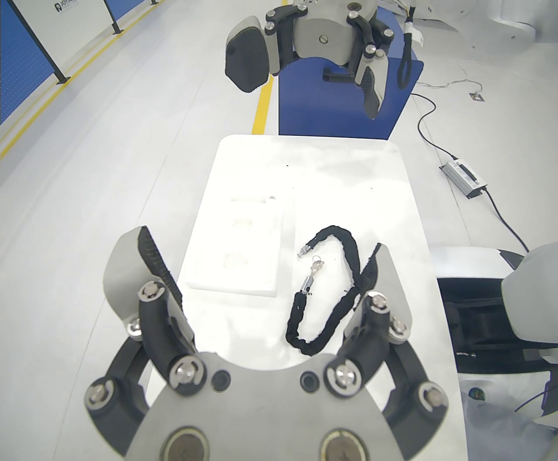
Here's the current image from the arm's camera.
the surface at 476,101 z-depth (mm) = 1755
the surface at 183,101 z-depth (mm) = 1881
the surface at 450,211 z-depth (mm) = 1251
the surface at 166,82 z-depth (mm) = 2067
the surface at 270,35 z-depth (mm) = 177
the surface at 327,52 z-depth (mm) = 187
